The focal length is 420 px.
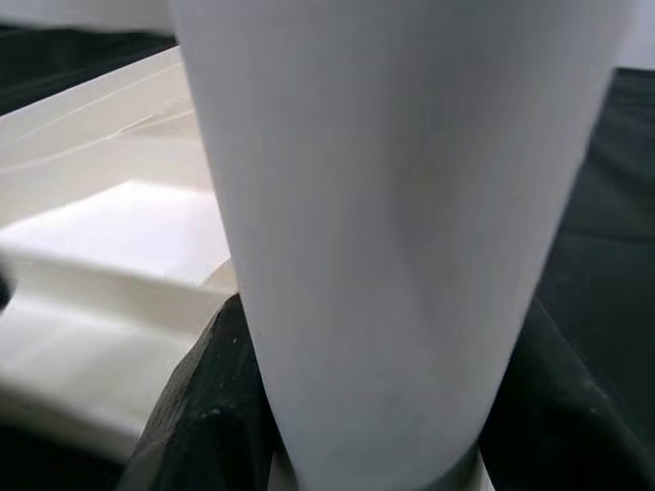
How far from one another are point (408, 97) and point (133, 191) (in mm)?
254

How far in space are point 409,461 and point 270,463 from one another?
0.069 ft

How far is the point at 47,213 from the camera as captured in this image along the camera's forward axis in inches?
9.47

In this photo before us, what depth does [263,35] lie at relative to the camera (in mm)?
44

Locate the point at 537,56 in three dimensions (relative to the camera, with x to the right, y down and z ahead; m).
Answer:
(0.022, -0.019, 0.043)

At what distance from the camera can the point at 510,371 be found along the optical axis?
0.190 feet

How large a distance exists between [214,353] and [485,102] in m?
0.05

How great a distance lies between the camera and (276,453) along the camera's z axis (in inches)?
2.50

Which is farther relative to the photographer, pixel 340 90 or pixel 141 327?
pixel 141 327

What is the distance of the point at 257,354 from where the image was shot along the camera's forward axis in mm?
60

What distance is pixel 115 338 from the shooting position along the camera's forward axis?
0.17 m

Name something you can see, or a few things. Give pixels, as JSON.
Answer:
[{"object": "leg", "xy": [399, 235]}]

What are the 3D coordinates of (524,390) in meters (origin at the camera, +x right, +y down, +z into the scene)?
(0.027, 0.020, 0.056)

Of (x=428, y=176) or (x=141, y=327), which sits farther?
(x=141, y=327)

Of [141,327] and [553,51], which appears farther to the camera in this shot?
[141,327]

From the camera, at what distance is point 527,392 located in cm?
5.6

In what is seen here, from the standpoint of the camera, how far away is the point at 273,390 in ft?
0.20

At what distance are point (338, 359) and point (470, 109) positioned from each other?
3.4 centimetres
